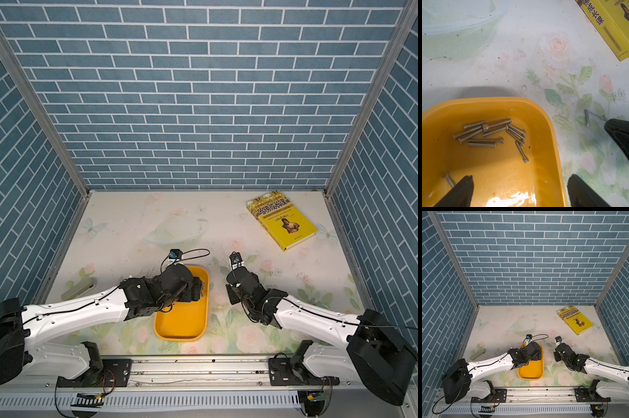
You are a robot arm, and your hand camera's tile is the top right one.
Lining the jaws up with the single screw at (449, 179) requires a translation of 10 centimetres left and 6 centimetres down.
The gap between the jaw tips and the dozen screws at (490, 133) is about 11 centimetres.
